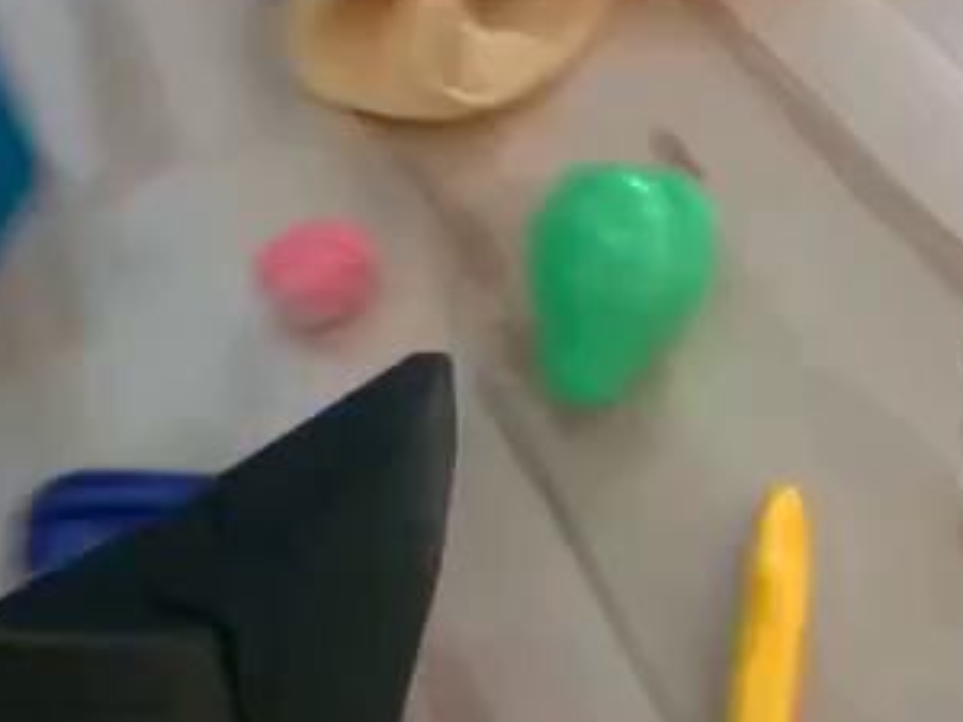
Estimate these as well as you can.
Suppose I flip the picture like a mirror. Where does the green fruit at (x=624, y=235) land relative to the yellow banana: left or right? right
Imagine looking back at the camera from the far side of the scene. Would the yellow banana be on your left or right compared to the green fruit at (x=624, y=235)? left
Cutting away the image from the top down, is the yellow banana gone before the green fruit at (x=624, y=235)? no
